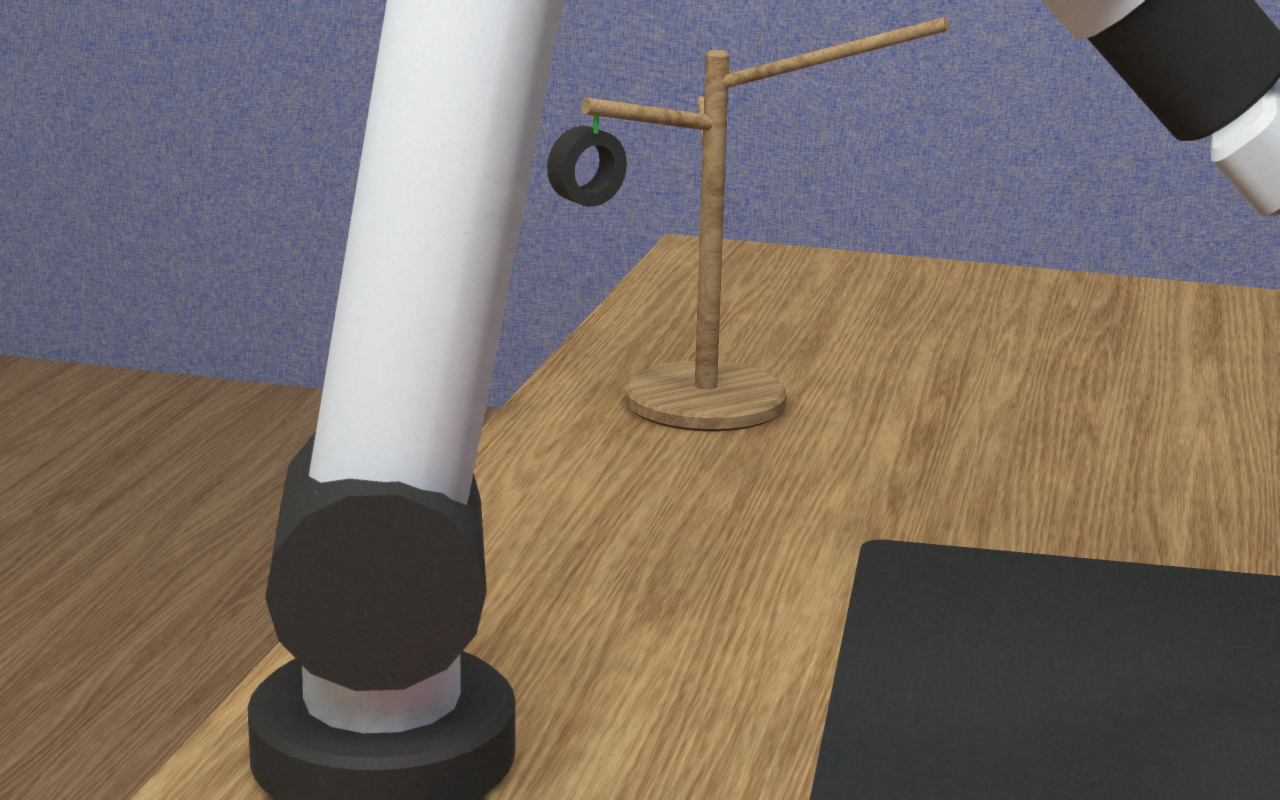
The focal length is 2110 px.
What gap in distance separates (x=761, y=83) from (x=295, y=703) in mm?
2943

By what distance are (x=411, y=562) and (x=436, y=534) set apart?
1.7cm

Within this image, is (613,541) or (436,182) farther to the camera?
(613,541)

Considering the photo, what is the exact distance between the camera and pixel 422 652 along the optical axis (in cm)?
94.5

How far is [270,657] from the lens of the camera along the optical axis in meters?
1.119

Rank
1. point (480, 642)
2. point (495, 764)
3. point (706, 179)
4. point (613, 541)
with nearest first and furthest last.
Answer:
point (495, 764), point (480, 642), point (613, 541), point (706, 179)

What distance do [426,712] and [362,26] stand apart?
123.48 inches

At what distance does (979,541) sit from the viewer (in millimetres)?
1284

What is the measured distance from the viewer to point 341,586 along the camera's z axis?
0.930 meters

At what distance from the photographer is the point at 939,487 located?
4.476 feet

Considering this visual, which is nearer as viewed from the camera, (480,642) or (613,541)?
(480,642)

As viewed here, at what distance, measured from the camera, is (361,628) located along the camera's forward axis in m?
0.938

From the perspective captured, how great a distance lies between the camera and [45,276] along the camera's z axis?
4308 mm

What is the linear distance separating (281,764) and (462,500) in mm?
147

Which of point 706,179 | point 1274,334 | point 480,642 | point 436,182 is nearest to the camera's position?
point 436,182

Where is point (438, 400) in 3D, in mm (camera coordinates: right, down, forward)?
(-88, 0, 923)

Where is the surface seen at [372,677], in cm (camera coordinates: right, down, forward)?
(-12.0, 12.5, 94.7)

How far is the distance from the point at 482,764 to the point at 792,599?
28.0 cm

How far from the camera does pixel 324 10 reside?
13.049ft

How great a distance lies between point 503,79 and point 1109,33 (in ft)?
0.898

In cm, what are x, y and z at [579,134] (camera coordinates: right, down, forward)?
(-4.0, -17.4, 137.9)

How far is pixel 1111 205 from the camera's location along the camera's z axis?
3753 millimetres

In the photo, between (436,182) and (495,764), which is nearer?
(436,182)
